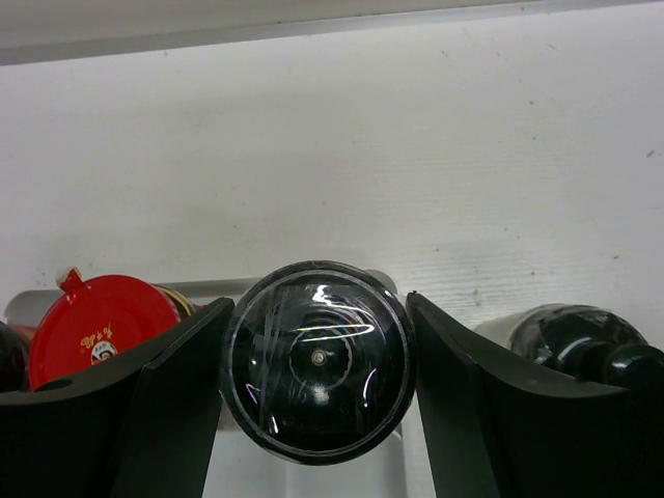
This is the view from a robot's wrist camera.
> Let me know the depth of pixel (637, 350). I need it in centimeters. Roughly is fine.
15cm, roughly.
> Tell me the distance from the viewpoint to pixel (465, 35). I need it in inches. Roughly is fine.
Pixel (465, 35) sits about 14in away.
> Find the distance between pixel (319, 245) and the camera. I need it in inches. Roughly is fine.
12in from the camera.
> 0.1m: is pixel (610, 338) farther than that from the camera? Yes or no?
Yes
